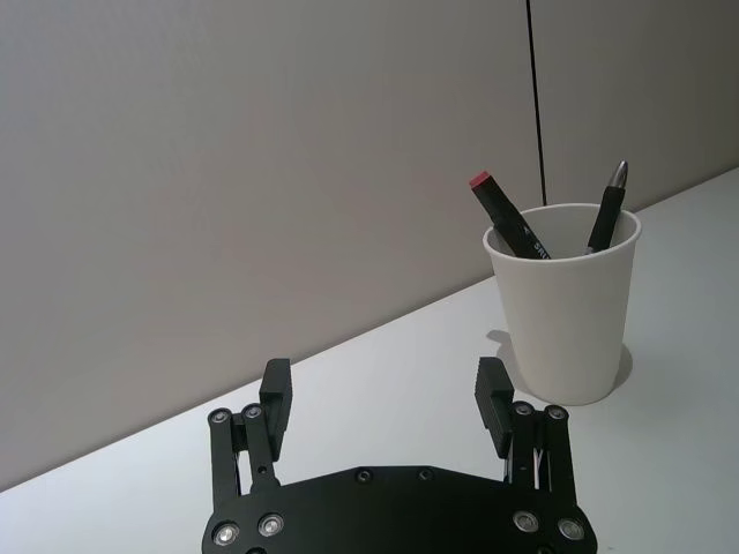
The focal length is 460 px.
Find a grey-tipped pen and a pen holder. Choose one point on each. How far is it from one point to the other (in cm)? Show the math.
Grey-tipped pen: at (606, 209), depth ≈ 26.2 cm
Pen holder: at (565, 302), depth ≈ 25.2 cm
Difference in the image plane ≈ 6.1 cm
Depth difference = 26.2 - 25.2 = 1.0 cm
Total distance = sqrt(difference in the image plane^2 + depth difference^2) = sqrt(6.1^2 + 1.0^2) = 6.2 cm
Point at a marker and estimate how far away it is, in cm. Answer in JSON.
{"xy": [508, 216], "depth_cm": 29.1}
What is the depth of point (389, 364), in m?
0.38
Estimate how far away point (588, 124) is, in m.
0.47
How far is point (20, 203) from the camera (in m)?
0.30
